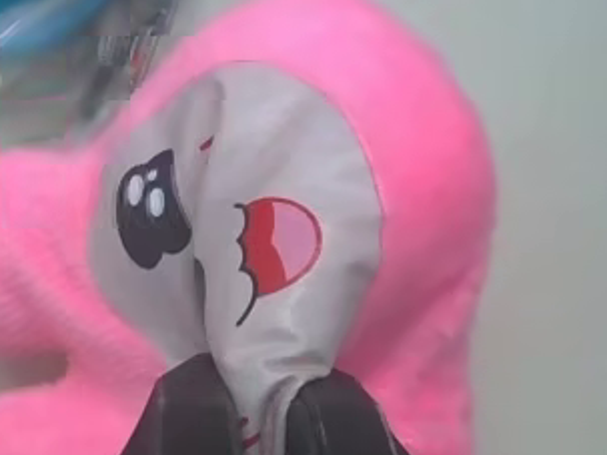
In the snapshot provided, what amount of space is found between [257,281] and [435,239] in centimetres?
2.5

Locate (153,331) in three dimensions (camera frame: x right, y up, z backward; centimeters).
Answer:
(-2.0, -1.4, -10.1)

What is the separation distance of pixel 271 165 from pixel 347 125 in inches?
0.41

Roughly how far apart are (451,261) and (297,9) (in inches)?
1.52

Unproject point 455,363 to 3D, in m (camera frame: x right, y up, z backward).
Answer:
(0.021, -0.019, -0.111)

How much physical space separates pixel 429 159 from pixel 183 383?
0.043 m

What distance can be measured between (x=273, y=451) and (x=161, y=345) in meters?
0.029

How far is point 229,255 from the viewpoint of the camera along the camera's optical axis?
0.297 ft

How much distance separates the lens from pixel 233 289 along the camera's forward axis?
88 millimetres

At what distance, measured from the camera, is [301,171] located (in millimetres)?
93

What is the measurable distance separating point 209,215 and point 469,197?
34 millimetres

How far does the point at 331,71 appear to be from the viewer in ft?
0.332

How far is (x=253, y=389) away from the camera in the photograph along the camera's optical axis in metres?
0.080

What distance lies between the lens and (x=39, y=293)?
11.2cm

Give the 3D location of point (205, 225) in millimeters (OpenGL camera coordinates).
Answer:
(-12, 0, -94)

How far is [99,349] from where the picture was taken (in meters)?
0.106

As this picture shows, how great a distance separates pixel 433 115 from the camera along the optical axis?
104 mm

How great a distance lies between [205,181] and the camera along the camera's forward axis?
0.096m
